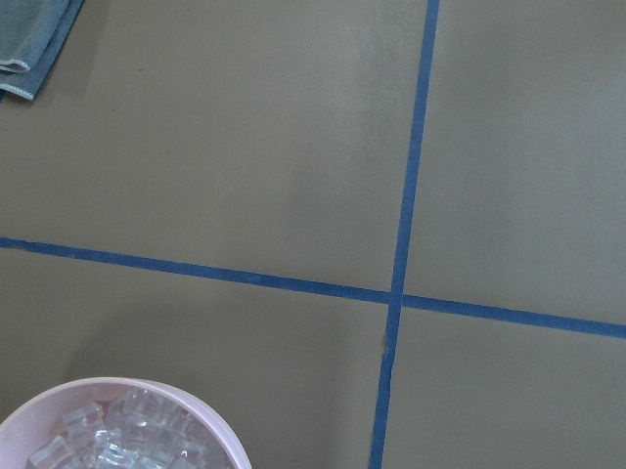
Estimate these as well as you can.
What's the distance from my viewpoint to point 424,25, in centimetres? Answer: approximately 40.4 centimetres
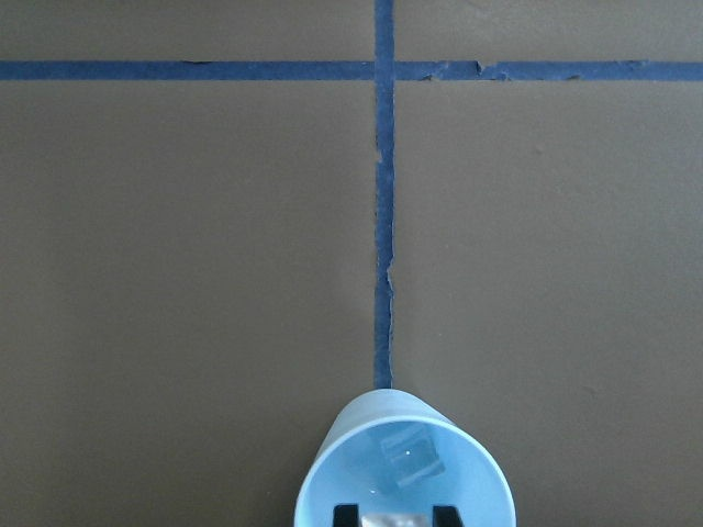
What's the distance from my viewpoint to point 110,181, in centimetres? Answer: approximately 25.9 centimetres
